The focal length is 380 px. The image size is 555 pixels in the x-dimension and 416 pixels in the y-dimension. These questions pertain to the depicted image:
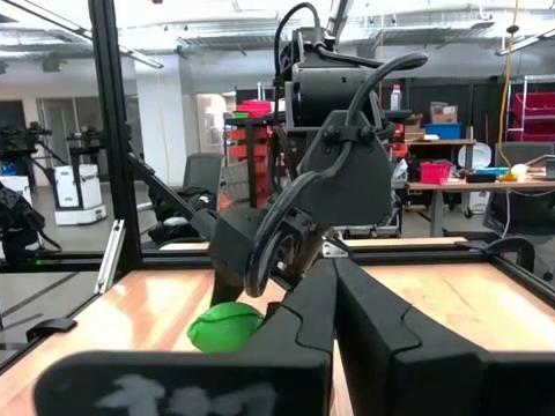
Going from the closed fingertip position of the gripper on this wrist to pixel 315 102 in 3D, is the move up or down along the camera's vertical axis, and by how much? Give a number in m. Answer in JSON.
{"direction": "up", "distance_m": 0.105}

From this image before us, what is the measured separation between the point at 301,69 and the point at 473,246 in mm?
610

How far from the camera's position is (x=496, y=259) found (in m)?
0.690

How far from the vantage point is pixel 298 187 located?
24.0 centimetres

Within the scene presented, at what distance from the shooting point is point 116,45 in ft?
2.294

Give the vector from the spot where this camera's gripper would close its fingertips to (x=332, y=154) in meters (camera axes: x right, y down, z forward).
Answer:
(0.021, -0.054, 0.138)

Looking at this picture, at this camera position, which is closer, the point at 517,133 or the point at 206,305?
the point at 206,305

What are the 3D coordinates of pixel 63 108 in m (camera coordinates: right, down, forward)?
(-2.735, -1.278, 4.876)

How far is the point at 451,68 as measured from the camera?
4.506m

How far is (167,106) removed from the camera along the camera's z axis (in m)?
4.986

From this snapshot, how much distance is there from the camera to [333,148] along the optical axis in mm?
246

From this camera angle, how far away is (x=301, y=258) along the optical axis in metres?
0.297

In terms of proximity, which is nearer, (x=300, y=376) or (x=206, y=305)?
(x=300, y=376)

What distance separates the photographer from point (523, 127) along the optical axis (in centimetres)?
373.6

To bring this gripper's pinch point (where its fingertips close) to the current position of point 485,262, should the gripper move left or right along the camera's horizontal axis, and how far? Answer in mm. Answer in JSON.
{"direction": "right", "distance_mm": 391}

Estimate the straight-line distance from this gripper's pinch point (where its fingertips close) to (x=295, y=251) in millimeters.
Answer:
165

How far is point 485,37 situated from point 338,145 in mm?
5319

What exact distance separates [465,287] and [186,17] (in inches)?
184.65

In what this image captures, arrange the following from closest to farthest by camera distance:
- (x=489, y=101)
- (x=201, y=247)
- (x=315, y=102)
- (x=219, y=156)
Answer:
(x=315, y=102) < (x=201, y=247) < (x=219, y=156) < (x=489, y=101)

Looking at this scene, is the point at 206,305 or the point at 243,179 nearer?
the point at 206,305

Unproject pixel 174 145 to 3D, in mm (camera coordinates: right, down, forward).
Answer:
(-1371, -839, 5039)

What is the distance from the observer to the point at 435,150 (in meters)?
3.525

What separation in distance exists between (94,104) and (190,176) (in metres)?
3.319

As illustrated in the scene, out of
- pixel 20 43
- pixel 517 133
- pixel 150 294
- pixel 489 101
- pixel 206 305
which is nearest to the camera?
pixel 206 305

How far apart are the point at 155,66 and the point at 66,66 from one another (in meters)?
1.089

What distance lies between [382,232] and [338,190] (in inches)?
82.49

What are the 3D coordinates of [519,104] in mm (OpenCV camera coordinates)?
(2570, -1098, 3813)
